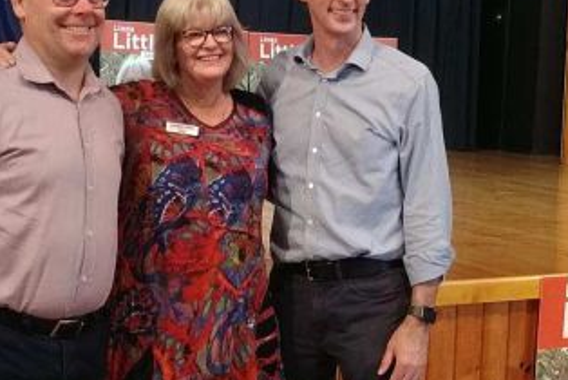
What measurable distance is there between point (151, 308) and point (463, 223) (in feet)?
7.82

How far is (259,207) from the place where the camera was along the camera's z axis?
186cm

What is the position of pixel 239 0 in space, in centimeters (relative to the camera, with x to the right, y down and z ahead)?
(-35, -148, 798)

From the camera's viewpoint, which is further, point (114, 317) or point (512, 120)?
point (512, 120)

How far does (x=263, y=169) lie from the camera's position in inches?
73.2

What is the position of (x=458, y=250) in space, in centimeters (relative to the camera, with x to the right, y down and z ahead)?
(54, 19, 324)

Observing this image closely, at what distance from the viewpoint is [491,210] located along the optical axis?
446cm

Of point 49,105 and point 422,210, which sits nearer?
point 49,105

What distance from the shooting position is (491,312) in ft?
8.98

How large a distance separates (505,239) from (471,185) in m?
2.22

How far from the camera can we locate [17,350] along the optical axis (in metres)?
1.62

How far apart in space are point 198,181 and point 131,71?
19.0ft

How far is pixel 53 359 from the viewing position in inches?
65.0

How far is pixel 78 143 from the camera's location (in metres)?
1.64

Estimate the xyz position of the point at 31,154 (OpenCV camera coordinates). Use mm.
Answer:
(-395, -55, 1599)

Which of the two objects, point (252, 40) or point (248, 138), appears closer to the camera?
point (248, 138)

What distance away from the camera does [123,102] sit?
1.80 metres

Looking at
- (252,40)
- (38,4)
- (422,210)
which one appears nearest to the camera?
(38,4)

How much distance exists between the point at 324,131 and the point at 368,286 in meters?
0.30

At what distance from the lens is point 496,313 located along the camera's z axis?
2.75m

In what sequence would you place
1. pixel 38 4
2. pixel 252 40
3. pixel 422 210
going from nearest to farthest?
pixel 38 4 → pixel 422 210 → pixel 252 40

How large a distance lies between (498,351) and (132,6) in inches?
213

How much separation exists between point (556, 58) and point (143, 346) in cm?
717
